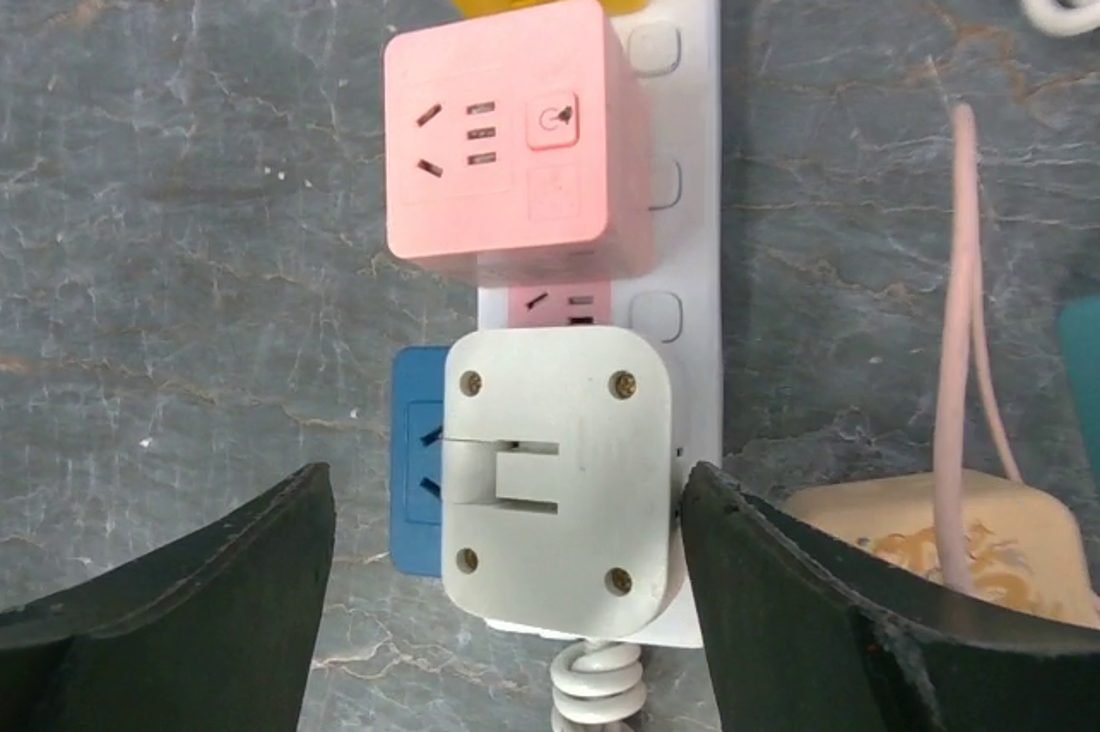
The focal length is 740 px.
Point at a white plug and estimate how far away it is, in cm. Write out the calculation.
Location: (561, 486)
Edge pixels: (560, 329), (560, 631)
Apparent span = 631 - 329 = 302 px
Physical span: about 6.4 cm
Distance from the camera = focal length * physical span / apparent span = 740 * 6.4 / 302 = 15.7 cm
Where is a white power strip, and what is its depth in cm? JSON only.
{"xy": [666, 301], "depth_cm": 22.8}
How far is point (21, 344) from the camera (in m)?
0.348
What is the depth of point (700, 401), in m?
0.224
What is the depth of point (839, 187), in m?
0.241
